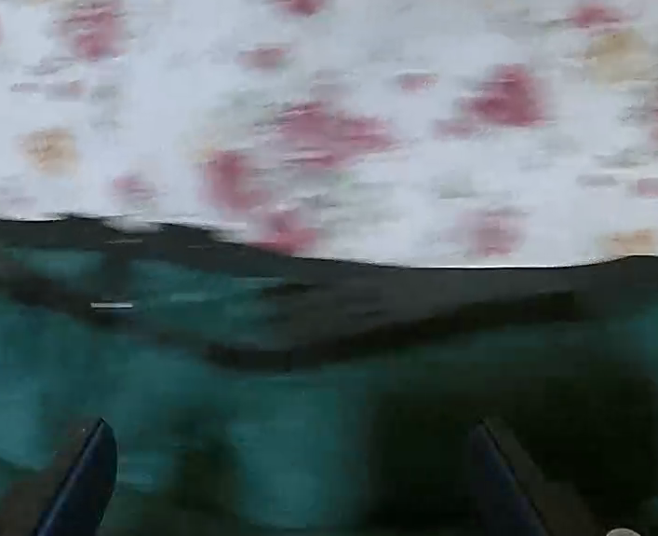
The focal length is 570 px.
Kindly provide the distance between the point at column 175, row 161 and the point at column 485, row 159. Give it in centimeters. Return JSON. Answer: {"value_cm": 13}
Compute the depth of the point at column 248, row 130 in camera coordinates. Give it in centimeters. Return JSON. Answer: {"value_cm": 23}
From where this photo was taken, how far away is the point at column 204, row 112, in centimeters? Return JSON. Answer: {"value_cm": 23}
Depth estimate for the point at column 193, row 103, please. Give it in centimeters. Return JSON. Answer: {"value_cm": 23}
Along the viewing direction, how far away is the point at column 6, row 215, in centimeters? Return JSON. Answer: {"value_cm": 25}
Distance, the point at column 204, row 112 to the point at column 6, row 215, in centimeters? Return JSON. Answer: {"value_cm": 12}
